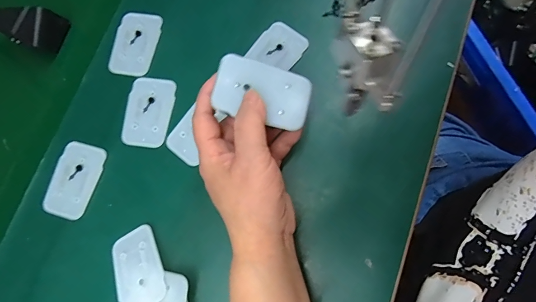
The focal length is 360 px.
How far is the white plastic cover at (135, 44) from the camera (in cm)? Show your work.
Edges: (144, 13), (128, 76)
True size ≈ 6.8 cm
Size in the image = sqrt((144 - 128)^2 + (76 - 13)^2) = 65 px
Distance from the camera = focal length * true size / size in the image = 360 * 6.8 / 65 = 37.7 cm
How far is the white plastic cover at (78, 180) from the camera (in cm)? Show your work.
Edges: (88, 144), (60, 217)
True size ≈ 7.4 cm
Size in the image = sqrt((88 - 60)^2 + (217 - 144)^2) = 78 px
Distance from the camera = focal length * true size / size in the image = 360 * 7.4 / 78 = 34.2 cm
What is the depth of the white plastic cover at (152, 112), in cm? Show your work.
Edges: (156, 78), (142, 147)
True size ≈ 6.9 cm
Size in the image = sqrt((156 - 142)^2 + (147 - 78)^2) = 70 px
Distance from the camera = focal length * true size / size in the image = 360 * 6.9 / 70 = 35.5 cm
